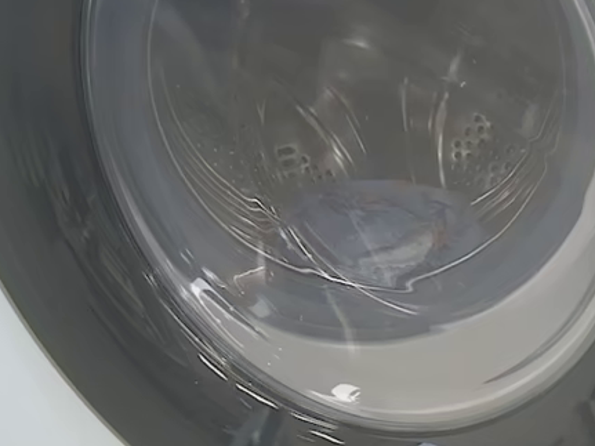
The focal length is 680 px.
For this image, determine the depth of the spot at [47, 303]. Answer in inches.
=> ~17.0 inches
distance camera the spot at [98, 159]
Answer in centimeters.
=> ~42.4 centimeters
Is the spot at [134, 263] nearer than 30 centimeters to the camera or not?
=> No
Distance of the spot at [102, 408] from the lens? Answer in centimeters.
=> ~44.8 centimeters
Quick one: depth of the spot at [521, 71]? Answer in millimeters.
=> ~403 millimeters
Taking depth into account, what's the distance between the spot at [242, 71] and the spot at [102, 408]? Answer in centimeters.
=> ~22.8 centimeters
